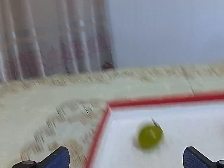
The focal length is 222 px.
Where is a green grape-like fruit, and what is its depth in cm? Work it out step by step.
Location: (150, 136)
Endpoints: (137, 143), (161, 129)
Size in the image = √((161 - 137)² + (143 - 129)²) = 28 px
True size ≈ 3.8 cm
Depth = focal length × true size / size in the image = 222 × 3.8 / 28 = 30.1 cm
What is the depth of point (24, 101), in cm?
54.1
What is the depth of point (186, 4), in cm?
111.7
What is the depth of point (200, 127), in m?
0.338
